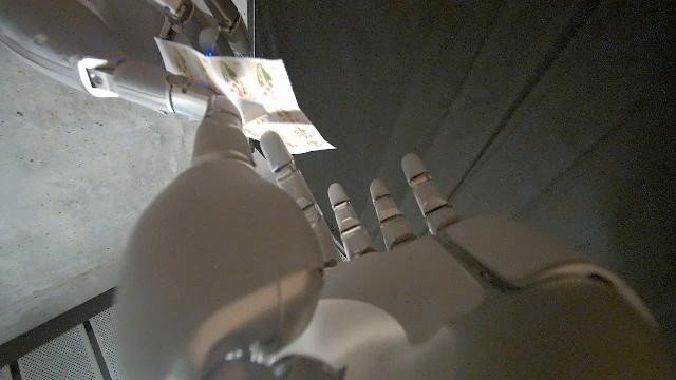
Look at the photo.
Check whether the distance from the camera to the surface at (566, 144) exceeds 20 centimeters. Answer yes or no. yes
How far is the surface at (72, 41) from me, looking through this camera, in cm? It's roughly 13 centimeters from the lens.
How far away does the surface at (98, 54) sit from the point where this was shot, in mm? Maybe 129 millimeters.
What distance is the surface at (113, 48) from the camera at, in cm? About 14 centimeters from the camera.
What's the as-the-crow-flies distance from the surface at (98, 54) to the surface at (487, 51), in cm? Roughly 45 centimeters.
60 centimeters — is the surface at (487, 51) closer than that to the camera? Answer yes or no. yes
